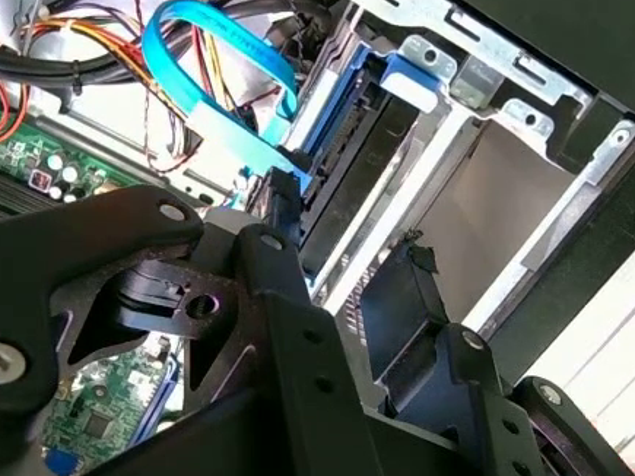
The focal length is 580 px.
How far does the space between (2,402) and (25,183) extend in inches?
11.91

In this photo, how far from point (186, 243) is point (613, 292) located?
13.79 inches

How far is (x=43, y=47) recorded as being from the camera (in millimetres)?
298

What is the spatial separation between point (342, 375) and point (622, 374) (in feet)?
1.281

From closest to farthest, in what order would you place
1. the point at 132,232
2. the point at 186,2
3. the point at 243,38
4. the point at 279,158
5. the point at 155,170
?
the point at 132,232 → the point at 279,158 → the point at 186,2 → the point at 243,38 → the point at 155,170

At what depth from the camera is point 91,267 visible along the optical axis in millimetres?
84

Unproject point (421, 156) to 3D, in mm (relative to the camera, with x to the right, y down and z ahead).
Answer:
(32, -25, 183)

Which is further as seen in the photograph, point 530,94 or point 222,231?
point 530,94

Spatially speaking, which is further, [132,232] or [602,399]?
[602,399]

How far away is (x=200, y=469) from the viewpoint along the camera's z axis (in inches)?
2.61

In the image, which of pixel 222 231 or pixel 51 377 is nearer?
pixel 51 377

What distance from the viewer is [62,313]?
0.082 metres

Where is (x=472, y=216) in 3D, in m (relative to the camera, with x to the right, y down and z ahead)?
(0.074, -0.010, 0.277)

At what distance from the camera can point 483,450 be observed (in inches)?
3.34

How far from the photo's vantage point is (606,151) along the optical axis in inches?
6.62

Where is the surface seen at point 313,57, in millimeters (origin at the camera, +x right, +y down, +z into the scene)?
(-2, -86, 283)

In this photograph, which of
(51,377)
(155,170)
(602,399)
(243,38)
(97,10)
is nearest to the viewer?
(51,377)

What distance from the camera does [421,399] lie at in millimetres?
115

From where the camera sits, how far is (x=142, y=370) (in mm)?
380

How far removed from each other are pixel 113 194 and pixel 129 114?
0.239 m

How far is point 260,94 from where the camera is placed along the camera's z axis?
1.030 ft

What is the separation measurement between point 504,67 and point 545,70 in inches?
0.44

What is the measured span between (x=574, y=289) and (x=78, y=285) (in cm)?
14.9
